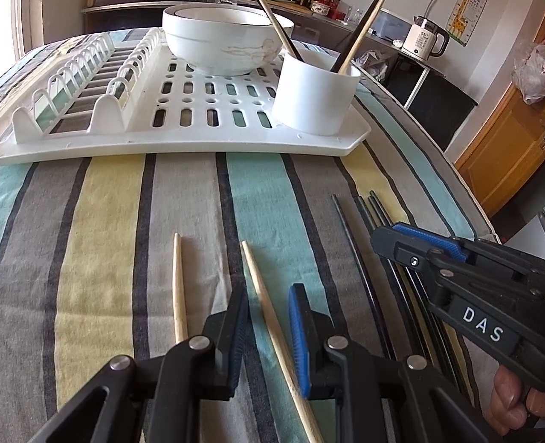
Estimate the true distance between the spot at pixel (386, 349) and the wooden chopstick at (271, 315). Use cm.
7.2 cm
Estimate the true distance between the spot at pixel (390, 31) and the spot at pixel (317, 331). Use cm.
158.4 cm
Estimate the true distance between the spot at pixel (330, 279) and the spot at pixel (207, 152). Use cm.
12.4 cm
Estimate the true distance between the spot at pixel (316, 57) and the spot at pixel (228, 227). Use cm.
18.1 cm
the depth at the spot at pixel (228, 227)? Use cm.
15.1 cm
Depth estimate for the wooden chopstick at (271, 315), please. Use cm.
12.4 cm
